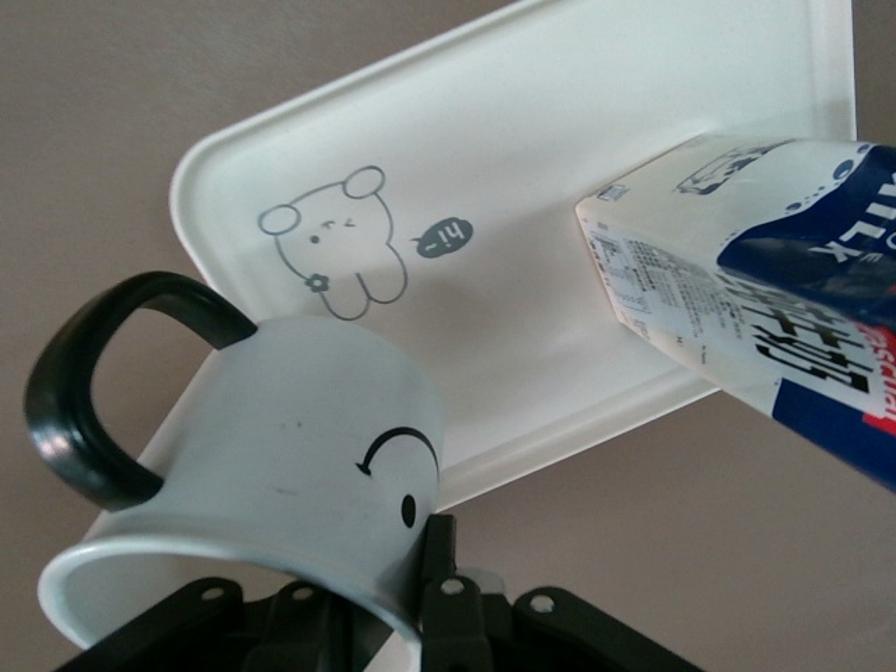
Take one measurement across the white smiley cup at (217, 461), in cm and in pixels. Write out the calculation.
True size ≈ 9.6 cm
Edge pixels: (42, 457), (437, 467)
Size in pixels = √((437 − 42)² + (467 − 457)²) = 395 px
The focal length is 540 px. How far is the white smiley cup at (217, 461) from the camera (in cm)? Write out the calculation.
Depth = focal length × true size ÷ size in pixels = 540 × 9.6 ÷ 395 = 13.1 cm
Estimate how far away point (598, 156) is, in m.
0.254
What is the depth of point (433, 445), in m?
0.167
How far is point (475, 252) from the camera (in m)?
0.263
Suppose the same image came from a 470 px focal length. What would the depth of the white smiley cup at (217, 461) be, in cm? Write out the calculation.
Depth = focal length × true size ÷ size in pixels = 470 × 9.6 ÷ 395 = 11.4 cm
